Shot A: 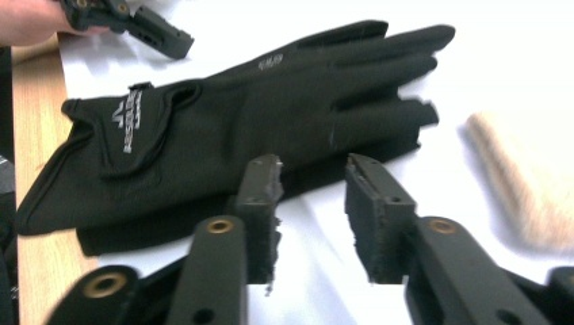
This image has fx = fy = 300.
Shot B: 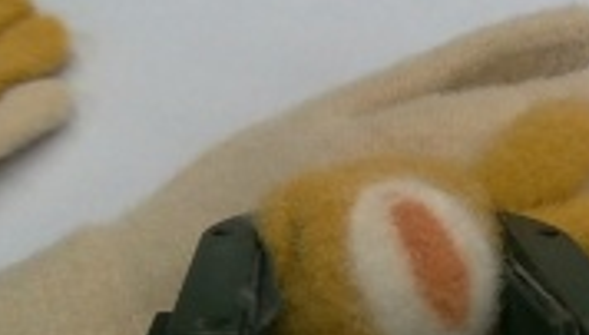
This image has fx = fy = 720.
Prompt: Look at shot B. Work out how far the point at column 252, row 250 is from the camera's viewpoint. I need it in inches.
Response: 4 inches

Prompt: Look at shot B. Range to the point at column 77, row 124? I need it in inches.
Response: 8 inches

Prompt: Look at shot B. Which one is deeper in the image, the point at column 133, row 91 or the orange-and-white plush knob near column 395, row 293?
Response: The point at column 133, row 91

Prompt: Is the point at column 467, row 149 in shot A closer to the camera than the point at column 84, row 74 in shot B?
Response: Yep

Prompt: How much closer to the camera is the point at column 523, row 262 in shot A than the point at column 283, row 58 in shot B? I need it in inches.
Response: 4 inches

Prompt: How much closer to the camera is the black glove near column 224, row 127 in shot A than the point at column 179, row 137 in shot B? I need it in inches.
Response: 2 inches

